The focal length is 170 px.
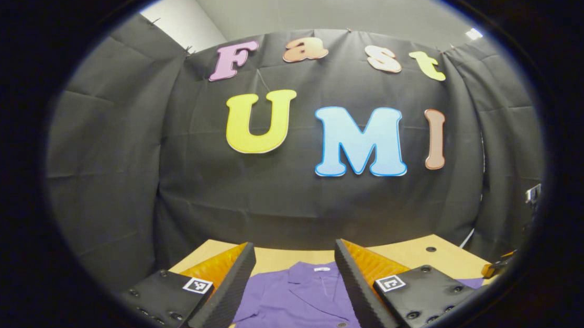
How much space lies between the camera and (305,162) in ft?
2.218

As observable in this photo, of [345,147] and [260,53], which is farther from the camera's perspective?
[260,53]

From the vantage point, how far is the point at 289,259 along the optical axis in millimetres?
571

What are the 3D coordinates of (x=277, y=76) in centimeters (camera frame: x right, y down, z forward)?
(-7.8, -51.5, 75.8)

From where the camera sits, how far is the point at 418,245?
52.7 centimetres

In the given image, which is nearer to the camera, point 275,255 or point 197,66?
point 275,255

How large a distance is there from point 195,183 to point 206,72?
2.705 ft

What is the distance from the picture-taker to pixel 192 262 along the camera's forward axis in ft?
1.498

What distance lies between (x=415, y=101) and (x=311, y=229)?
85.5cm

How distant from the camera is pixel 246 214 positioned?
700mm

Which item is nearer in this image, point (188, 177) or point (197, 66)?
point (188, 177)

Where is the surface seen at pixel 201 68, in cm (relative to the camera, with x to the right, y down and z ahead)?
(-64.2, -77.6, 87.6)

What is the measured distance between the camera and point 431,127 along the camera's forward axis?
23.23 inches

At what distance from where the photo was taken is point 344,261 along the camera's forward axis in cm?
10.1

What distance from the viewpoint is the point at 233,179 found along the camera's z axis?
717mm

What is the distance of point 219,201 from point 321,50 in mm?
1067

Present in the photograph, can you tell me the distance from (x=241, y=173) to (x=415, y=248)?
895 millimetres

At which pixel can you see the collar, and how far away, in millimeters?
[305, 274], 449 millimeters
